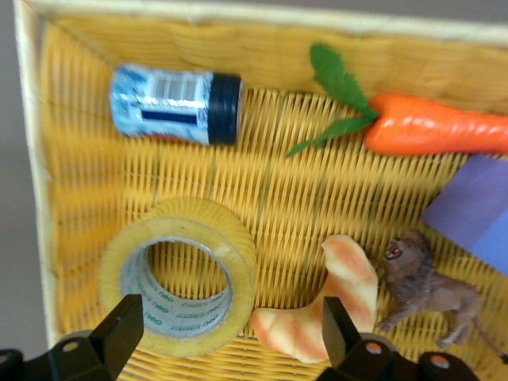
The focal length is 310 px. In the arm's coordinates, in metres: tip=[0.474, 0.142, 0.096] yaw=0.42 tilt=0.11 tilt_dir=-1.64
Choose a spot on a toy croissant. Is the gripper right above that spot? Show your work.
Toy croissant: at (355, 284)
Going straight down, the gripper lands at: (243, 263)
Error right in the picture ≈ 0.083 m
Error up in the picture ≈ -0.025 m
Picture right, in the arm's axes = (cos(yaw), sin(yaw)) = (cos(0.42), sin(0.42)) = (0.913, 0.408)
Picture up, in the arm's axes = (-sin(yaw), cos(yaw)) = (-0.408, 0.913)
Move = error right · picture right + error up · picture up = 0.083 · (0.913, 0.408) + (-0.025) · (-0.408, 0.913) = (0.086, 0.011) m
New position = tip + move = (0.474, 0.142) + (0.086, 0.011) = (0.560, 0.153) m
Distance to move = √(0.086² + 0.011²) = 0.087 m
Lined up (within 0.02 m)? 0.087 ≥ 0.02, so no
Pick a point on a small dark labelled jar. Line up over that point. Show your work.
Small dark labelled jar: at (175, 105)
Going straight down, the gripper lands at: (243, 263)
Error right in the picture ≈ -0.040 m
Error up in the picture ≈ 0.105 m
Picture right, in the arm's axes = (cos(yaw), sin(yaw)) = (cos(0.42), sin(0.42)) = (0.913, 0.408)
Picture up, in the arm's axes = (-sin(yaw), cos(yaw)) = (-0.408, 0.913)
Move = error right · picture right + error up · picture up = -0.040 · (0.913, 0.408) + 0.105 · (-0.408, 0.913) = (-0.079, 0.080) m
New position = tip + move = (0.474, 0.142) + (-0.079, 0.080) = (0.395, 0.222) m
Distance to move = √((-0.079)² + 0.080²) = 0.112 m
Lined up before moving (within 0.02 m)? 0.112 ≥ 0.02, so no
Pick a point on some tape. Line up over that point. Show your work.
Tape: at (181, 274)
Going straight down, the gripper lands at: (243, 263)
Error right in the picture ≈ -0.060 m
Error up in the picture ≈ -0.036 m
Picture right, in the arm's axes = (cos(yaw), sin(yaw)) = (cos(0.42), sin(0.42)) = (0.913, 0.408)
Picture up, in the arm's axes = (-sin(yaw), cos(yaw)) = (-0.408, 0.913)
Move = error right · picture right + error up · picture up = -0.060 · (0.913, 0.408) + (-0.036) · (-0.408, 0.913) = (-0.040, -0.057) m
New position = tip + move = (0.474, 0.142) + (-0.040, -0.057) = (0.434, 0.085) m
Distance to move = √((-0.040)² + (-0.057)²) = 0.070 m
Lined up before moving (within 0.02 m)? 0.070 ≥ 0.02, so no
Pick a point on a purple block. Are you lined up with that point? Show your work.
Purple block: at (476, 210)
Going straight down, the gripper lands at: (243, 263)
Error right in the picture ≈ 0.152 m
Error up in the picture ≈ 0.038 m
Picture right, in the arm's axes = (cos(yaw), sin(yaw)) = (cos(0.42), sin(0.42)) = (0.913, 0.408)
Picture up, in the arm's axes = (-sin(yaw), cos(yaw)) = (-0.408, 0.913)
Move = error right · picture right + error up · picture up = 0.152 · (0.913, 0.408) + 0.038 · (-0.408, 0.913) = (0.123, 0.097) m
New position = tip + move = (0.474, 0.142) + (0.123, 0.097) = (0.597, 0.239) m
Distance to move = √(0.123² + 0.097²) = 0.157 m
Lined up (within 0.02 m)? 0.157 ≥ 0.02, so no
